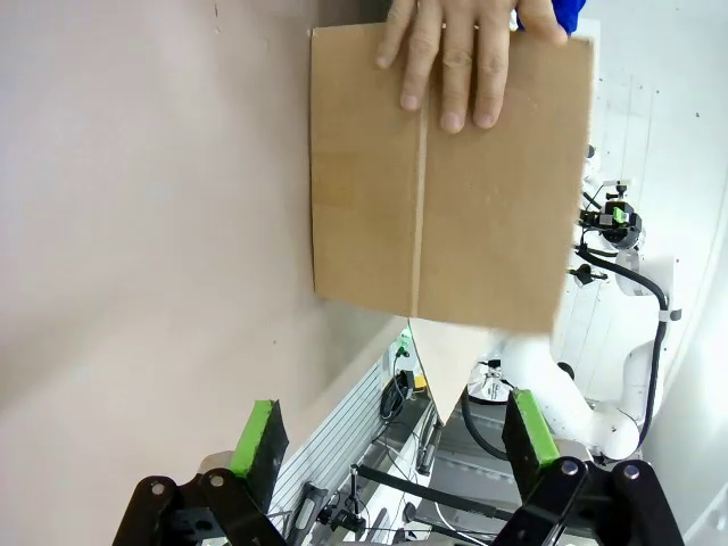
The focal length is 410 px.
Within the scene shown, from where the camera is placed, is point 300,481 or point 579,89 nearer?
point 579,89

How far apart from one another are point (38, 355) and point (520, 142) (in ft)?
1.064

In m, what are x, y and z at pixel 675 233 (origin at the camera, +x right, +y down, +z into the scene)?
(2.120, -0.310, 2.244)

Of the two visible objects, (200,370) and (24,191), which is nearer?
(24,191)

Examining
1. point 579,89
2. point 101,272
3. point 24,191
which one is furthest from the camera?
point 579,89

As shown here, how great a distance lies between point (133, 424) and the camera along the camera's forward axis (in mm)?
229

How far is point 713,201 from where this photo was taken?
2.006 metres

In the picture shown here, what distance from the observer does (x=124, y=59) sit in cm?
17.3

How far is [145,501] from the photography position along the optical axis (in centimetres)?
8.4

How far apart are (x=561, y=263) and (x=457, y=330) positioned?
20.0cm

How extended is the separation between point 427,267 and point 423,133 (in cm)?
10.7

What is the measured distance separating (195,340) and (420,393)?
3.510ft

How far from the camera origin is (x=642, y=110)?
6.948 ft

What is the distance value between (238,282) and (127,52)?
182 mm

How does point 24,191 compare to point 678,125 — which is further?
point 678,125

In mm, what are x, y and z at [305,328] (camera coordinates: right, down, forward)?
(-58, 48, 403)

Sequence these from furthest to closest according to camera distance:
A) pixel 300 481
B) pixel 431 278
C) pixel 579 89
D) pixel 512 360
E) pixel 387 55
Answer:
pixel 512 360 → pixel 300 481 → pixel 431 278 → pixel 387 55 → pixel 579 89

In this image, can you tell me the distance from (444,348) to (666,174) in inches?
106.29

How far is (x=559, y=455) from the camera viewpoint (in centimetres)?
9.6

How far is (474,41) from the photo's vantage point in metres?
0.247

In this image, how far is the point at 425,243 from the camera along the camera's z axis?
32.5cm

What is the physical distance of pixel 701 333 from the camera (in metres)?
2.229

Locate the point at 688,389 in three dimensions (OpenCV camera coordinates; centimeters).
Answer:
(238.5, 81.0, 228.9)
